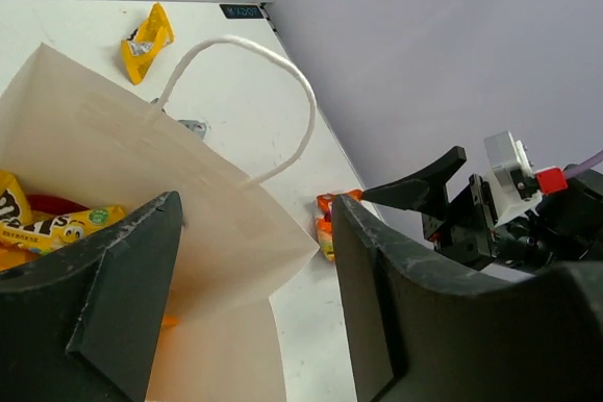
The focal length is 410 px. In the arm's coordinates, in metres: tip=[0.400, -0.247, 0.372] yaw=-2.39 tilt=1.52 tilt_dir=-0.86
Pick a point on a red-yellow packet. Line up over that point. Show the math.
Red-yellow packet: at (9, 224)
Going straight down, the gripper lands at: (34, 347)
Gap right in the image: about -0.062 m
Gap up in the image: about 0.064 m
Image right, in the arm's axes = (cos(yaw), sin(yaw)) = (cos(-2.39), sin(-2.39)) = (-0.731, -0.683)
Image up, in the arm's axes = (-sin(yaw), cos(yaw)) = (0.683, -0.731)
Move = gap right * image right + gap up * image up = -0.062 * (-0.731, -0.683) + 0.064 * (0.683, -0.731) = (0.089, -0.004) m
New position = tip + move = (0.400, -0.247) + (0.089, -0.004) = (0.489, -0.251) m
Distance to move = sqrt(0.089^2 + (-0.004)^2) = 0.089 m
Lined up already (within 0.02 m)? 0.089 >= 0.02, so no
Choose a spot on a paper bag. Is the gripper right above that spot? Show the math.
Paper bag: at (76, 136)
Going straight down, the gripper lands at: (34, 347)
Gap right in the image: about -0.047 m, ignoring height (the point only appears right of the landing spot because of the viewpoint)
Gap up in the image: about 0.102 m
Image right, in the arm's axes = (cos(yaw), sin(yaw)) = (cos(-2.39), sin(-2.39)) = (-0.731, -0.683)
Image up, in the arm's axes = (-sin(yaw), cos(yaw)) = (0.683, -0.731)
Move = gap right * image right + gap up * image up = -0.047 * (-0.731, -0.683) + 0.102 * (0.683, -0.731) = (0.104, -0.042) m
New position = tip + move = (0.400, -0.247) + (0.104, -0.042) = (0.504, -0.289) m
Distance to move = sqrt(0.104^2 + (-0.042)^2) = 0.112 m
Lined up (within 0.02 m)? 0.112 >= 0.02, so no
